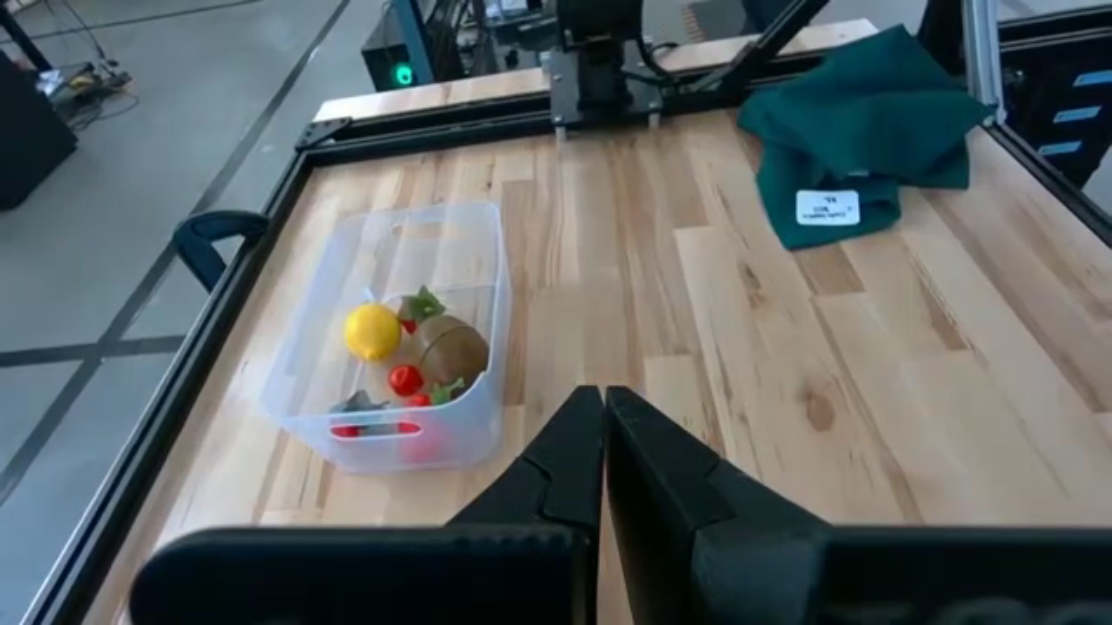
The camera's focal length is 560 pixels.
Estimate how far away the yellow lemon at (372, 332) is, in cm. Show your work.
Actual size ≈ 4.2 cm
Edge pixels: (372, 304), (372, 360)
Size in pixels = 360 - 304 = 56 px
Depth = focal length · actual size / size in pixels = 560 · 4.2 / 56 = 42.0 cm
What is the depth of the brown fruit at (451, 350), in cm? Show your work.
Actual size ≈ 5.1 cm
Edge pixels: (418, 347), (489, 355)
Size in pixels = √((489 - 418)² + (355 - 347)²) = 71 px
Depth = focal length · actual size / size in pixels = 560 · 5.1 / 71 = 40.2 cm
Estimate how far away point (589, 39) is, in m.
0.599
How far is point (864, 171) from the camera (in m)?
0.492
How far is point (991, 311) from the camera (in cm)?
40.6
